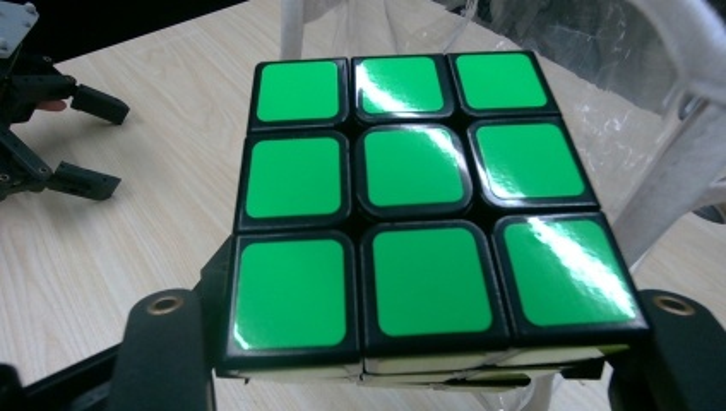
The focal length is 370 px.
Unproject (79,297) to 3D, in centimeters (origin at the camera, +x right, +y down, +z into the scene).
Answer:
(-19.1, 6.2, 24.9)

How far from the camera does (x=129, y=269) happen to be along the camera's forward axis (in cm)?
26.2

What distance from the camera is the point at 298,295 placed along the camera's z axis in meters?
0.060

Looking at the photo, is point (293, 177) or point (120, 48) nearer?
point (293, 177)

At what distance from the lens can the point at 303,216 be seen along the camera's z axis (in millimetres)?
68

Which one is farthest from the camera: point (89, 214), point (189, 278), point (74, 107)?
point (74, 107)

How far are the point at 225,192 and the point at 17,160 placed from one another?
133 mm

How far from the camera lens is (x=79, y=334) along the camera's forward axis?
0.768 ft

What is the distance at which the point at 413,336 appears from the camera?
0.184 ft

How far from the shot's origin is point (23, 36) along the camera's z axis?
0.240m

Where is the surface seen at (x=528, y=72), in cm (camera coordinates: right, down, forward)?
(3.8, -3.0, 8.5)

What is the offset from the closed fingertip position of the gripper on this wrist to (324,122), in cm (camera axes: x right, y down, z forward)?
(-1.7, -2.4, -3.3)

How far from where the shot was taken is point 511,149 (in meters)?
0.074

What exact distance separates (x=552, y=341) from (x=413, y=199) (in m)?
0.032

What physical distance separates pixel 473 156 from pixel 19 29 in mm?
313

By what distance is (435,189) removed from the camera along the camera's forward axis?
0.070 meters

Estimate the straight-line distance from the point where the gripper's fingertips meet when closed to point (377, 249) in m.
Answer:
0.049

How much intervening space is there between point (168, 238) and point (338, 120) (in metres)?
0.246

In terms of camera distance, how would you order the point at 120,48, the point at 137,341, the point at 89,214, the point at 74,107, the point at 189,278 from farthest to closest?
1. the point at 120,48
2. the point at 74,107
3. the point at 89,214
4. the point at 189,278
5. the point at 137,341

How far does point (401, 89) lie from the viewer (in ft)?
0.278

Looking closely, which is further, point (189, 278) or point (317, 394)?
point (189, 278)

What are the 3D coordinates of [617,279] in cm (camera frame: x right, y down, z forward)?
(4.2, 1.2, 6.1)

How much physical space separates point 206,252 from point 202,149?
0.359ft

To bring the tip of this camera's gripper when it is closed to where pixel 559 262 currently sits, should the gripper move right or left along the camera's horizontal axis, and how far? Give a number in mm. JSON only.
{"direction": "right", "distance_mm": 24}

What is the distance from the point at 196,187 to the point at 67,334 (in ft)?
0.431

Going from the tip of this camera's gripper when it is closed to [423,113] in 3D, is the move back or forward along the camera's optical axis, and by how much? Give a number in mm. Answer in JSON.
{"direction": "back", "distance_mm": 32}

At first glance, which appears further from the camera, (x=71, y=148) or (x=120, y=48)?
(x=120, y=48)
